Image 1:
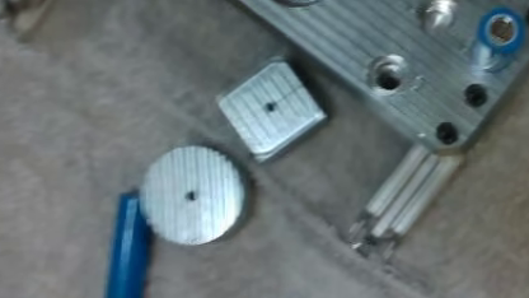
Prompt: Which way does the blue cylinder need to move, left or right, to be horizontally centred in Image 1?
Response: Right.

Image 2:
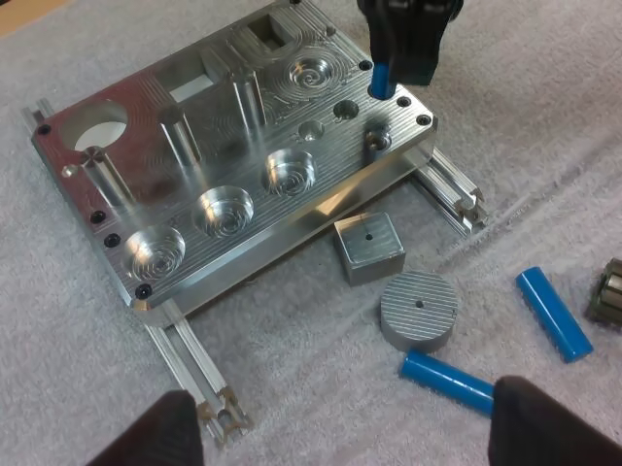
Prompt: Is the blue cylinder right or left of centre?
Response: Right.

